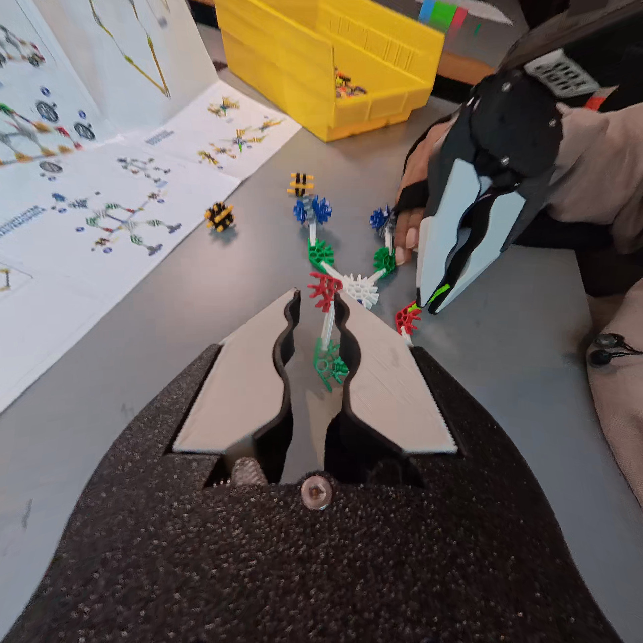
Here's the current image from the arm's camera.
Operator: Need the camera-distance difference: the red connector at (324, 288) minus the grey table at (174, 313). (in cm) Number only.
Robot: -3.8
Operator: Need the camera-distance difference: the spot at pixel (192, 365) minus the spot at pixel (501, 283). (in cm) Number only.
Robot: -19.3
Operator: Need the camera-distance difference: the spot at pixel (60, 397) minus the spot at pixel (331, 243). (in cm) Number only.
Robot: -10.8
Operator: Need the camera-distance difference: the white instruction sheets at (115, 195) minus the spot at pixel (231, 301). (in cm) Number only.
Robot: 4.6
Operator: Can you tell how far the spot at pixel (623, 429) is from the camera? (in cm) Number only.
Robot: 18.9
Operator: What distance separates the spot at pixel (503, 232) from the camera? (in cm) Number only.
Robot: 19.9
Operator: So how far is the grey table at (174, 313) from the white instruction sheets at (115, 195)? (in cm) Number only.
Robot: 16.3
